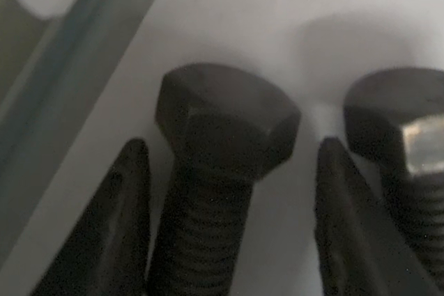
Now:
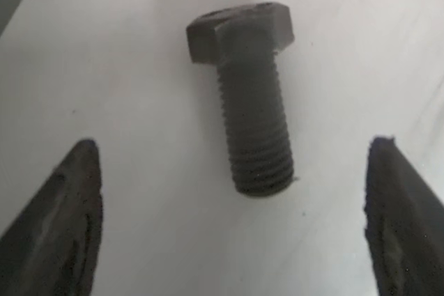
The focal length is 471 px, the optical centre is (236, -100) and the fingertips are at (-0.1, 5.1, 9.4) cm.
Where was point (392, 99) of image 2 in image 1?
out of view
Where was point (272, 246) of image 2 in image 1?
out of view
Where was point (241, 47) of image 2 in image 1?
[432, 159]
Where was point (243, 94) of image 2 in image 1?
[429, 216]
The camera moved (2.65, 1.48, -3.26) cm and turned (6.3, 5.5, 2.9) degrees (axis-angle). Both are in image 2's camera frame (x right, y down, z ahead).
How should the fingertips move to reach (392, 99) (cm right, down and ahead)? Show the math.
In image 1: out of view, so can't triangulate
Depth ~ 13.1 cm
Right of the camera ~ 4.3 cm
Down from the camera ~ 5.2 cm
From the fingertips = (right, down, depth) - fingertips = (4.3, 5.2, 13.1) - (-0.1, 5.1, 9.4) = (4.4, 0.1, 3.7) cm
Would closing now pinch that exact spot? no
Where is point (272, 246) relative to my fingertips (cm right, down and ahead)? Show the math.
In image 1: out of view, so can't triangulate
Depth ~ 11.9 cm
Right of the camera ~ 0.9 cm
Down from the camera ~ 8.2 cm
From the fingertips = (right, down, depth) - fingertips = (0.9, 8.2, 11.9) - (-0.1, 5.1, 9.4) = (1.0, 3.1, 2.5) cm
Would closing now pinch that exact spot? no
